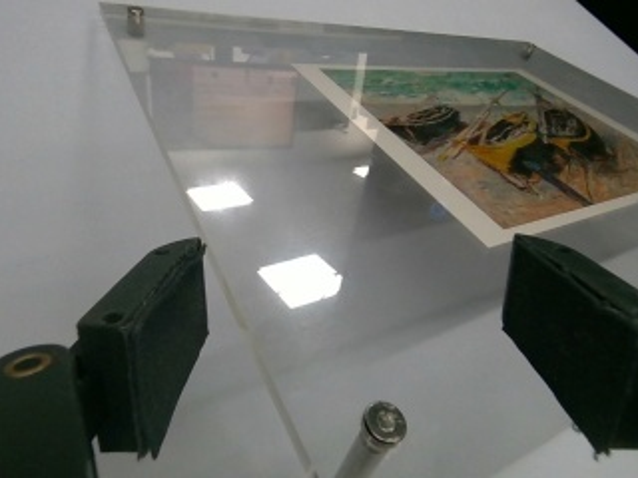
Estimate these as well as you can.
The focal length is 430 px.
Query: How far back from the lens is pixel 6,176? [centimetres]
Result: about 15.5 cm
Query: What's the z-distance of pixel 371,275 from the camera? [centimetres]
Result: about 18.0 cm
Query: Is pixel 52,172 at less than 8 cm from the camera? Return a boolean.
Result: false
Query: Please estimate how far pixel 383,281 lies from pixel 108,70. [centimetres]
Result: about 16.2 cm
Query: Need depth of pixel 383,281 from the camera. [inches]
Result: about 7.1 in
